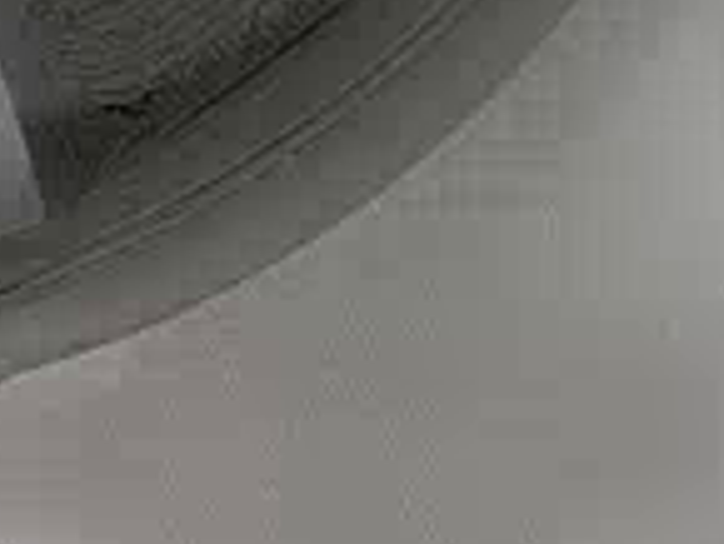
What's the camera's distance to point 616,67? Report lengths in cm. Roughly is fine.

18 centimeters.

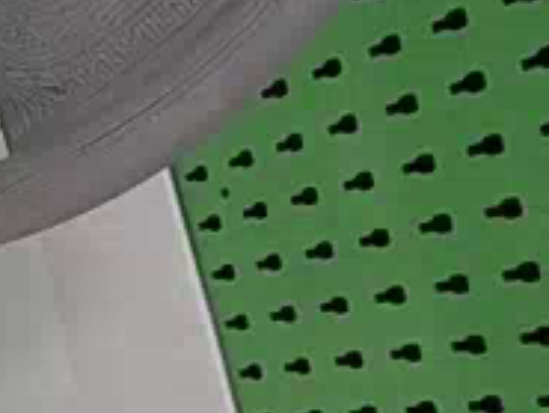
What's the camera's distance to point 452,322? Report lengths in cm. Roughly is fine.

55 centimeters.

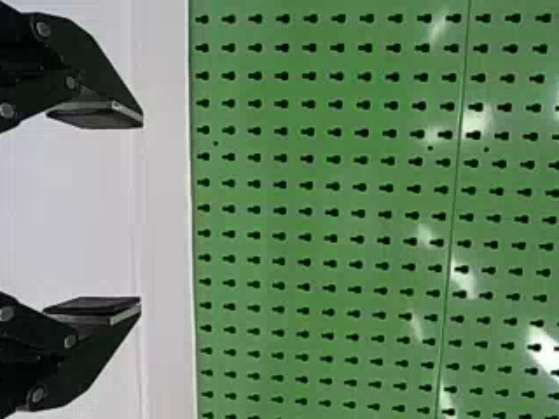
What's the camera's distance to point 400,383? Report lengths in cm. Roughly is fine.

73 centimeters.

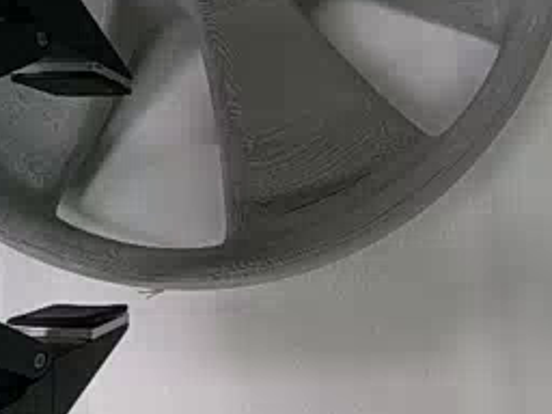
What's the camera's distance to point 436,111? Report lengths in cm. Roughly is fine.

20 centimeters.

